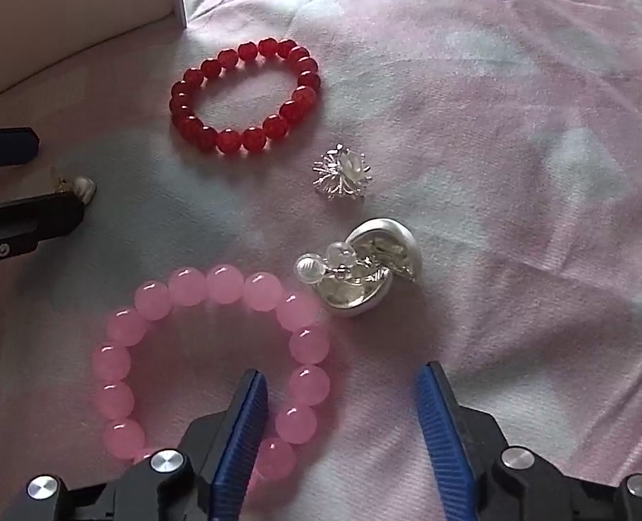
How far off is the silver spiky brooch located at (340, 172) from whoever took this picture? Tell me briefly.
Estimated at 5.8 in.

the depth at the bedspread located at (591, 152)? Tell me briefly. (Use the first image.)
It's roughly 5.6 in from the lens.

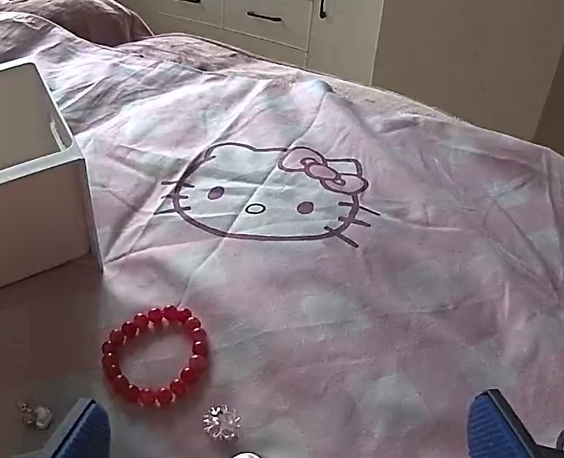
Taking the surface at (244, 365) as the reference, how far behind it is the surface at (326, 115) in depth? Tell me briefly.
8.2 in.

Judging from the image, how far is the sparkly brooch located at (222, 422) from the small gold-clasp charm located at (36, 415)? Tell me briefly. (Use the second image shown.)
Best guess: 4.3 in.

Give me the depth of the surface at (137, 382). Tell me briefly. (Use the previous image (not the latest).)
About 4.6 in from the camera.

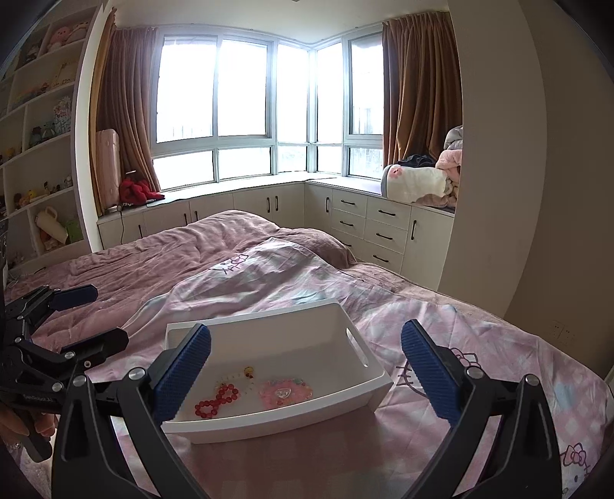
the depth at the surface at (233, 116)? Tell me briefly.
80.2 in, roughly.

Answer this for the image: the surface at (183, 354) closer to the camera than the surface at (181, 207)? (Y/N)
Y

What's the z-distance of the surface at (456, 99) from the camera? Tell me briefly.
Its depth is about 48.3 in.

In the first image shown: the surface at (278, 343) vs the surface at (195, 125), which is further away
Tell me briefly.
The surface at (195, 125) is farther.

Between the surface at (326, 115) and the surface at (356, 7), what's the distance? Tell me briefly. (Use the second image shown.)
About 40.6 in, straight-line.

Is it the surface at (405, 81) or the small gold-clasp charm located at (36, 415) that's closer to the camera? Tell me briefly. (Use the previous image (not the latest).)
Should be the small gold-clasp charm located at (36, 415).

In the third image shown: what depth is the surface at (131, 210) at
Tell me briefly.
51.4 in, roughly.

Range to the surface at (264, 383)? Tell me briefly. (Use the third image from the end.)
Roughly 4.4 in from the viewpoint.

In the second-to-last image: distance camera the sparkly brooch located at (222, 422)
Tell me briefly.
Estimated at 10.3 in.

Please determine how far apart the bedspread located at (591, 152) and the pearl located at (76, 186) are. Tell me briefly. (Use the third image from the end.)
I get 8.1 in.

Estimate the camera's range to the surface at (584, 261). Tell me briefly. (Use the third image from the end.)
The surface at (584, 261) sits about 4.8 in away.

